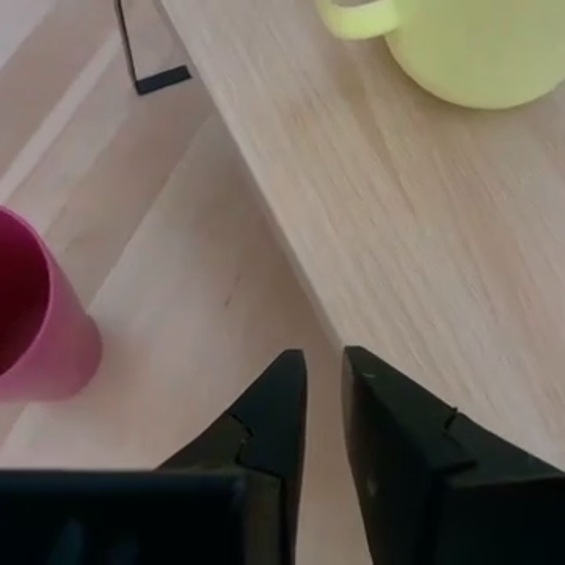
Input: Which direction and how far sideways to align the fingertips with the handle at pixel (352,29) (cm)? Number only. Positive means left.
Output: -2.0
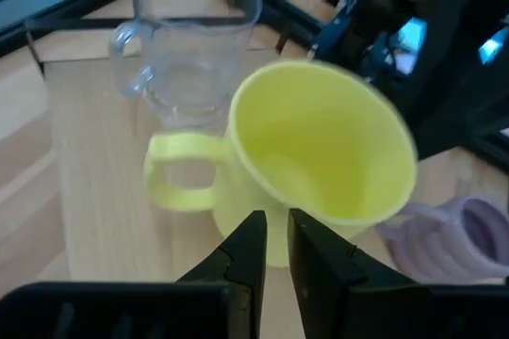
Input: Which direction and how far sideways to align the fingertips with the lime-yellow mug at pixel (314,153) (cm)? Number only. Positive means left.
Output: -2.9
